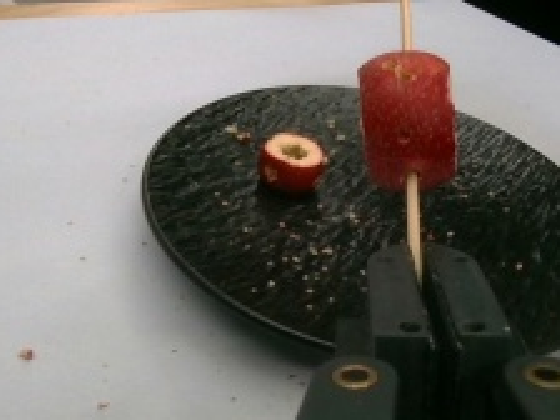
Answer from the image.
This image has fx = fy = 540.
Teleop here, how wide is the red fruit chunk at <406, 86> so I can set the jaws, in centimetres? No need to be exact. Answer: 2cm or so.
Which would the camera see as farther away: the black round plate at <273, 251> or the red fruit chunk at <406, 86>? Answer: The black round plate is farther.
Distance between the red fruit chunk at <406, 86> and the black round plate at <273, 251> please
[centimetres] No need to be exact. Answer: I'd say 12cm.
